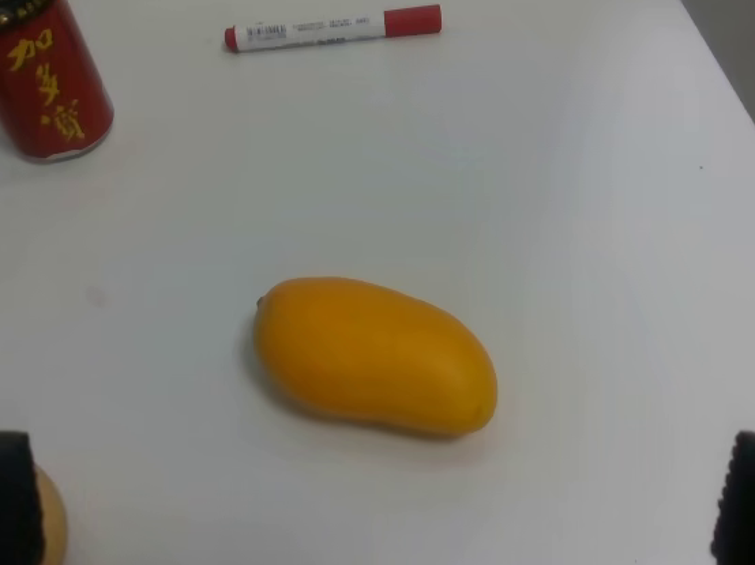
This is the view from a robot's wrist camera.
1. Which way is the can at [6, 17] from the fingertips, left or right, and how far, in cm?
17.3 centimeters left, approximately.
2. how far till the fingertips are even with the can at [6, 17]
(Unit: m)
0.348 meters forward.
